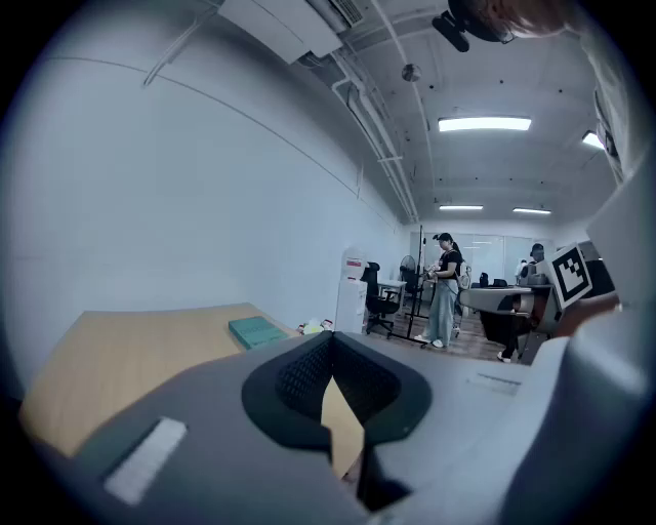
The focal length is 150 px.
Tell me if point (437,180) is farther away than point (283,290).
yep
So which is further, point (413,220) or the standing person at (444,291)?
point (413,220)
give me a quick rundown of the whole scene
A fisheye view from a gripper in a white-walled room with strip lights on the ceiling and a light wood table at the left. Farther back, a person in a black top and cap stands near an office chair and desks, with someone else behind. Part of another person's head shows at the top right.
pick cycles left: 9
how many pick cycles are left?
There are 9 pick cycles left.
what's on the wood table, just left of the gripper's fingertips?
a flat teal rectangular object
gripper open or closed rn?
closed, tips together
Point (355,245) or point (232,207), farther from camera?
point (355,245)
